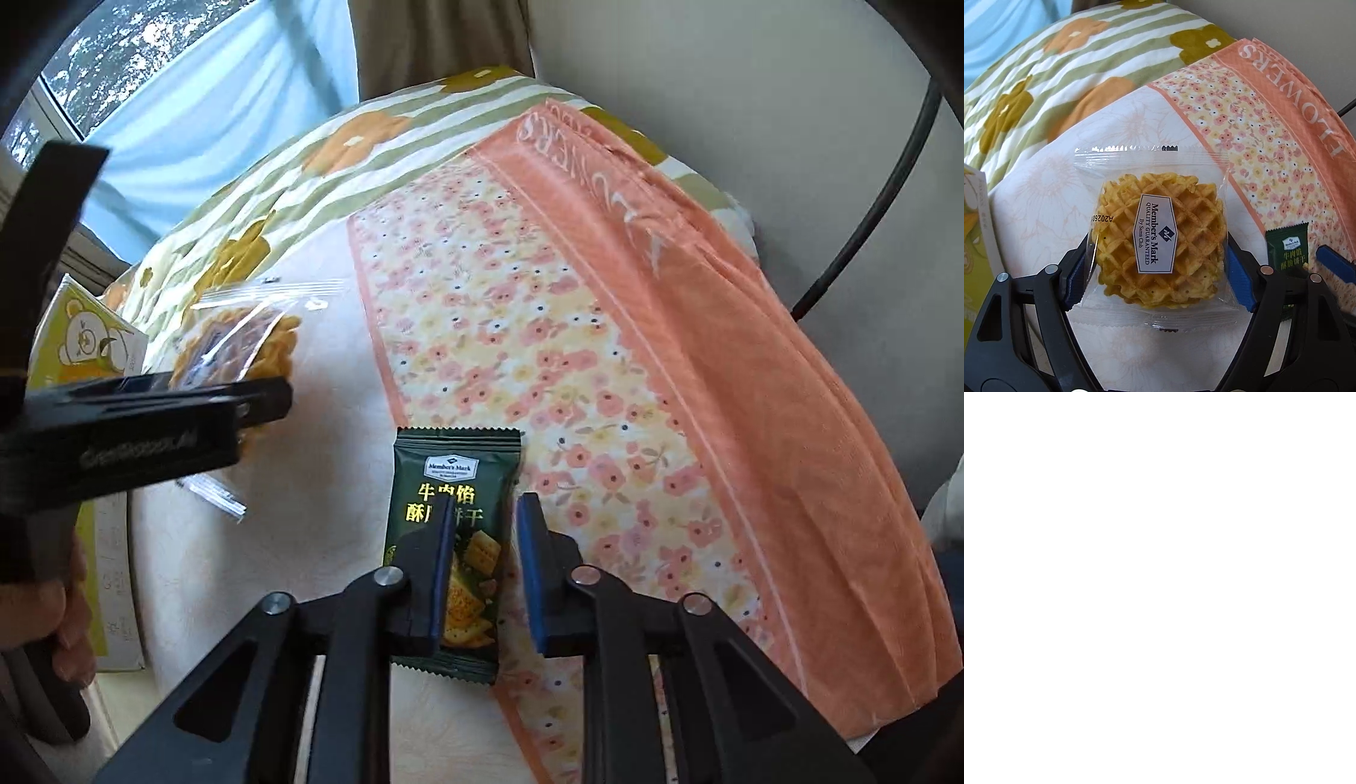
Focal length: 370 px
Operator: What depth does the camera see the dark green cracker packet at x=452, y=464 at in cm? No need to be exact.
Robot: Roughly 14 cm
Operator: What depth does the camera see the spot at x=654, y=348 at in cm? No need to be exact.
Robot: Roughly 15 cm
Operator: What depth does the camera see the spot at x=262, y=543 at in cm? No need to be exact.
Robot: Roughly 15 cm
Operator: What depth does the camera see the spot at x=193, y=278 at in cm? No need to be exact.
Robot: Roughly 61 cm
